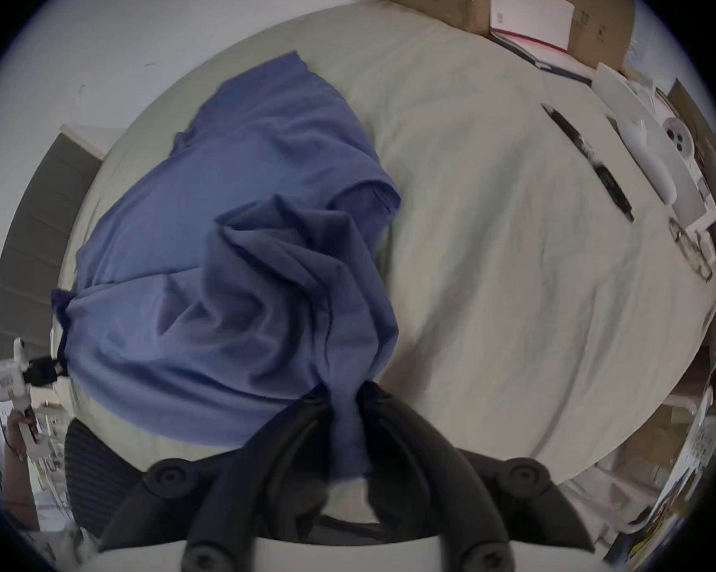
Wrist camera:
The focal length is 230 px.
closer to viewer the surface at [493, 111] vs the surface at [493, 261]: the surface at [493, 261]
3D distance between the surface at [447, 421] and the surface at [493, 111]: 250 mm
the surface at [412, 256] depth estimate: 131 mm
